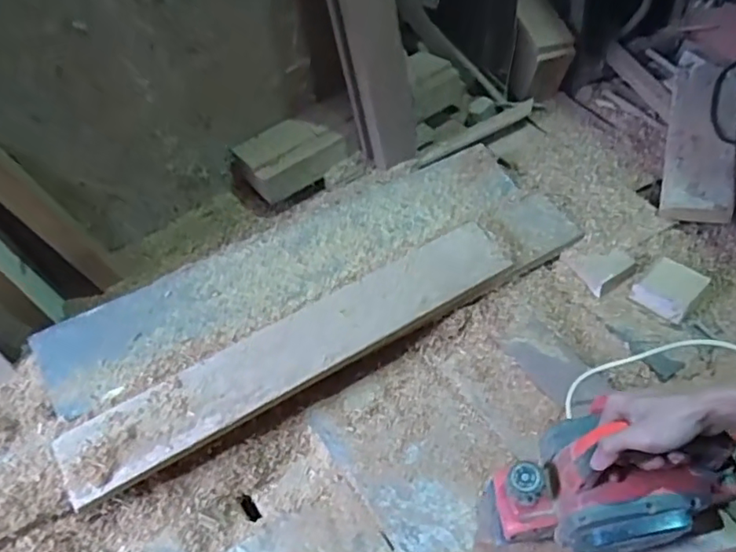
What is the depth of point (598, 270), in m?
0.87
